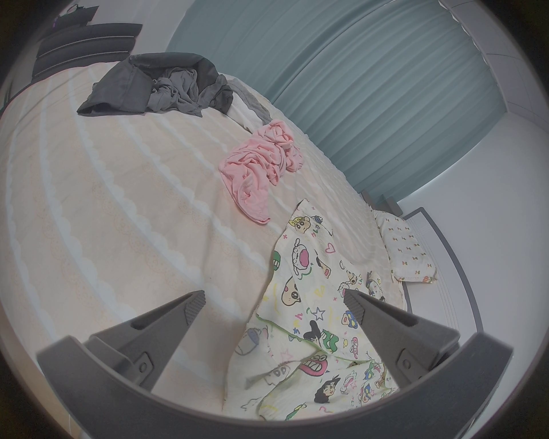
nearer item, the spot at x=195, y=294 vs the spot at x=322, y=158: The spot at x=195, y=294
the spot at x=283, y=92 camera range: 107 centimeters
the spot at x=187, y=167 distance from viewpoint: 21 centimeters
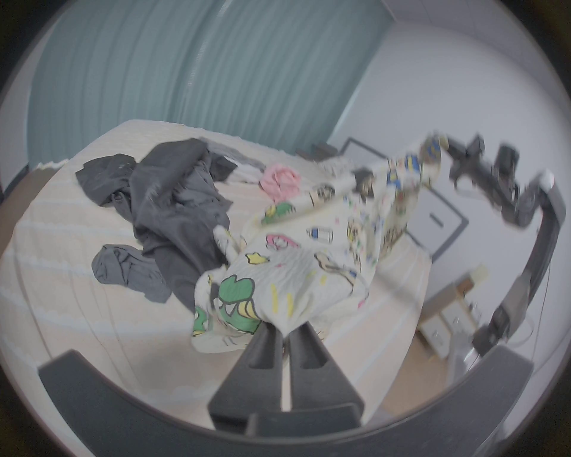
nearer item, the spot at x=268, y=234 vs the spot at x=263, y=171: The spot at x=268, y=234
the spot at x=176, y=164 camera range: 20 centimeters
the spot at x=324, y=109 distance from viewpoint: 150 centimeters
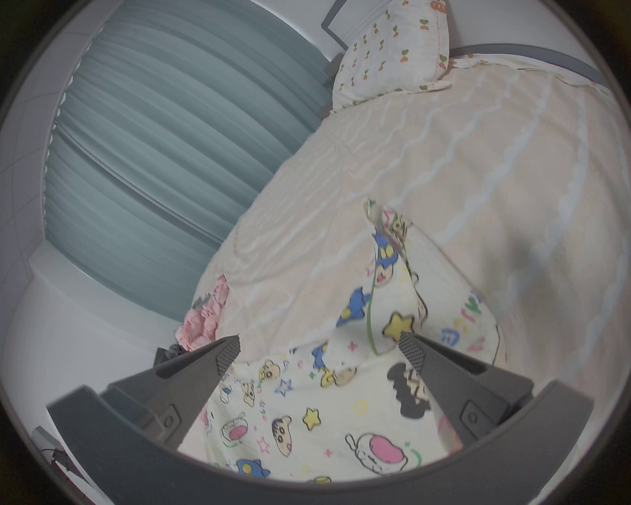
nearer item, the spot at x=302, y=362 vs the spot at x=323, y=379: The spot at x=323, y=379
the spot at x=216, y=358 camera range: 7 centimeters
the spot at x=366, y=250 distance from viewpoint: 19 centimeters
